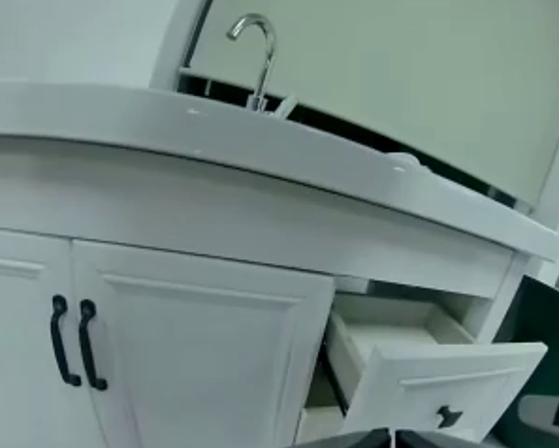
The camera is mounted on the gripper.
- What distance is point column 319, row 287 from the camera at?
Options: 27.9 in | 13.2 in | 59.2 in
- 13.2 in
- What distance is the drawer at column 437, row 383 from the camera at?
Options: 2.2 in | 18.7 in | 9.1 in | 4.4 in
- 9.1 in
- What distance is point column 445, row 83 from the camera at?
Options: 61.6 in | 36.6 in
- 36.6 in
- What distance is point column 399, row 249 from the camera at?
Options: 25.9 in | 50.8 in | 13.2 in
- 13.2 in
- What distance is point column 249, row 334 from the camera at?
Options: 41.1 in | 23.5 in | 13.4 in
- 13.4 in
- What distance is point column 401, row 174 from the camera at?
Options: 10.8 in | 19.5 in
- 10.8 in
